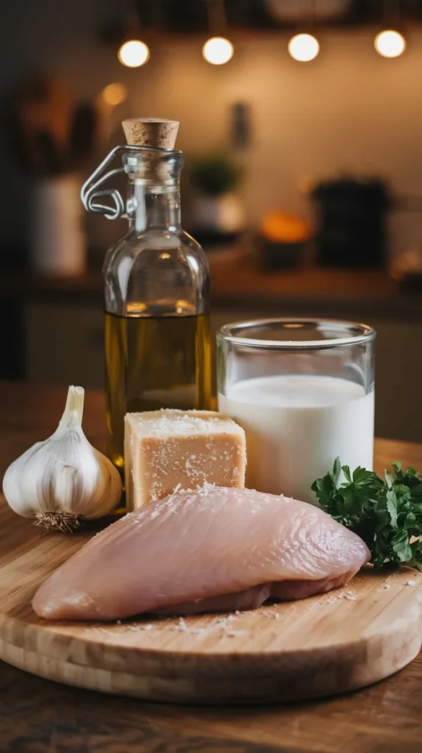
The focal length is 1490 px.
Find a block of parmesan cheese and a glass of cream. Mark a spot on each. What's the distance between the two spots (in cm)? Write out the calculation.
Block of parmesan cheese: pixel (181, 453), depth ≈ 79.1 cm
Glass of cream: pixel (298, 398), depth ≈ 83.8 cm
Offset in the image plane ≈ 7.1 cm
Depth offset = 83.8 − 79.1 = 4.7 cm
Distance = √(offset in the image plane² + depth offset²) = √(7.1² + 4.7²) = 8.5 cm
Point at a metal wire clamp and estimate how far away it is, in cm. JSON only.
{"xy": [101, 179], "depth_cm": 85.7}
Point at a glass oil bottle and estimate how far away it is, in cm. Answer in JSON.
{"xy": [151, 287], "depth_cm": 85.8}
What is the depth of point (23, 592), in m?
0.731
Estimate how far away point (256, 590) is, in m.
0.710
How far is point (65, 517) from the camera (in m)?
0.812
